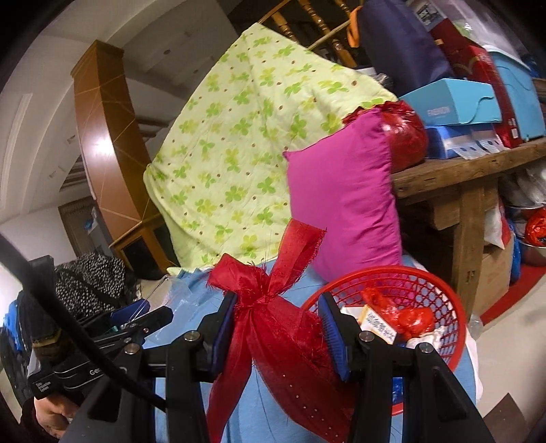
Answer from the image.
what depth is point (167, 208) at
Reply in plain English.
Answer: Its depth is about 115.2 centimetres.
Find the difference in distance from the camera, point (405, 311) versus point (320, 342). Reply in plain English.
Answer: Estimated 14.6 centimetres.
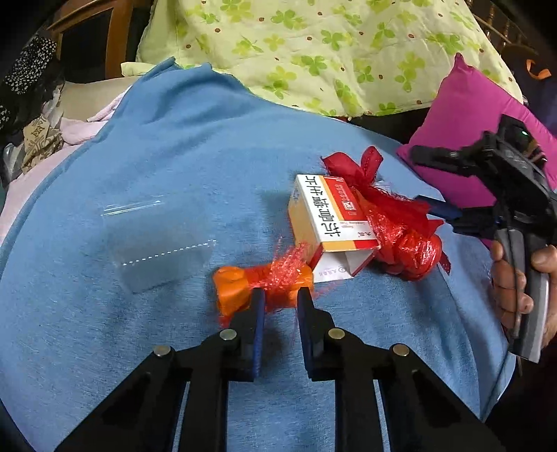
what depth is point (331, 115) at
Reply in plain English.
Answer: Its depth is about 64.4 centimetres.
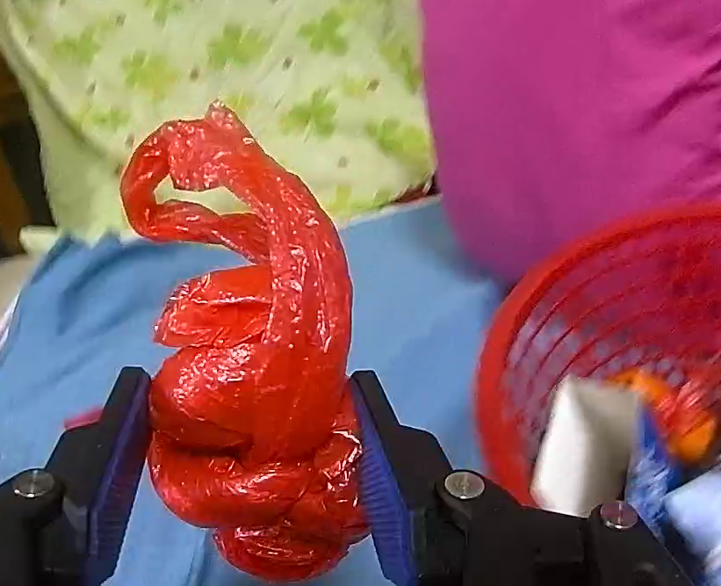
what depth is point (448, 557) at
Reply in plain English.
Answer: Its depth is about 7.3 centimetres.
